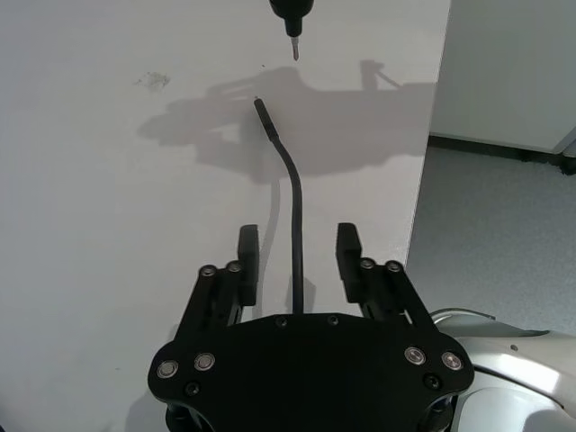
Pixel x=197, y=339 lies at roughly 4.3 inches from the camera.
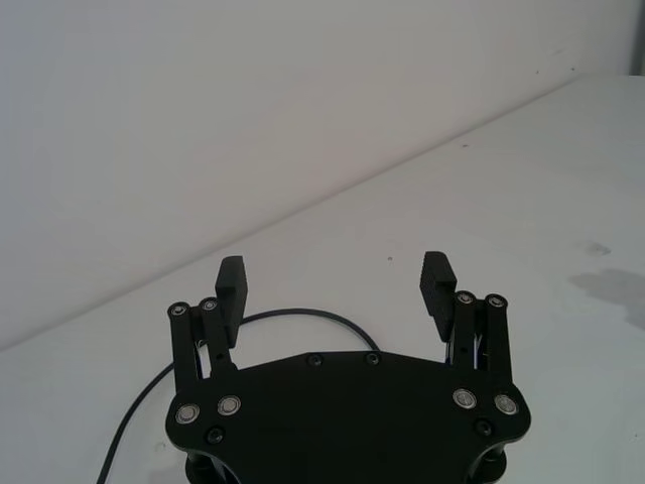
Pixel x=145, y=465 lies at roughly 13.1 inches from the camera.
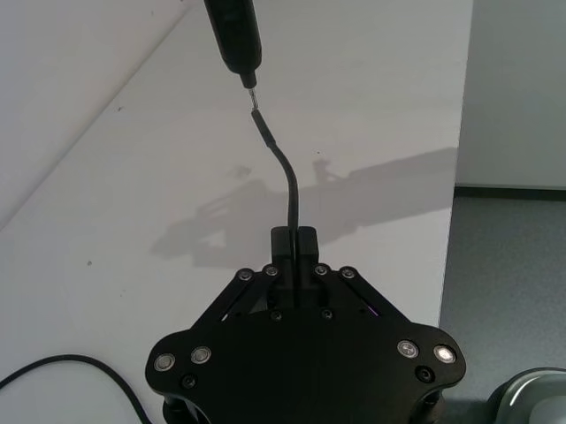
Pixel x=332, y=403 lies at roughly 3.5 inches from the camera.
